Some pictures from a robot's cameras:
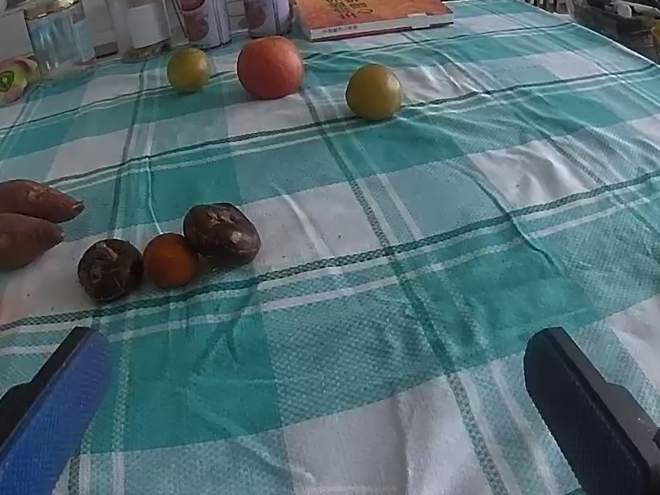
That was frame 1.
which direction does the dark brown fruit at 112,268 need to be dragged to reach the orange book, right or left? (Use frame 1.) right
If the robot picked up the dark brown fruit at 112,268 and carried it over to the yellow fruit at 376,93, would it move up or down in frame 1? up
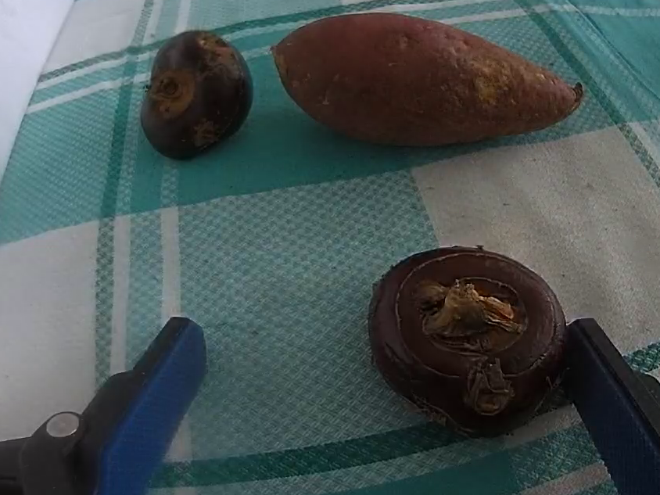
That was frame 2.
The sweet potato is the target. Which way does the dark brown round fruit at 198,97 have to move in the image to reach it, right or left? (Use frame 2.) right
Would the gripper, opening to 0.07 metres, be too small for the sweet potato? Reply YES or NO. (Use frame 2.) NO.
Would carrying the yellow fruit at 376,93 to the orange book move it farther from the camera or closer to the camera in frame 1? farther
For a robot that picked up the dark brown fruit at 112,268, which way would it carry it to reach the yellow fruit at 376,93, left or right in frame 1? right
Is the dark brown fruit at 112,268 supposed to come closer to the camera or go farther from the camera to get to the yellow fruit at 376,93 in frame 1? farther
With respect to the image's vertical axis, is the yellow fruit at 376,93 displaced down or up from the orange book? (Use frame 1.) down
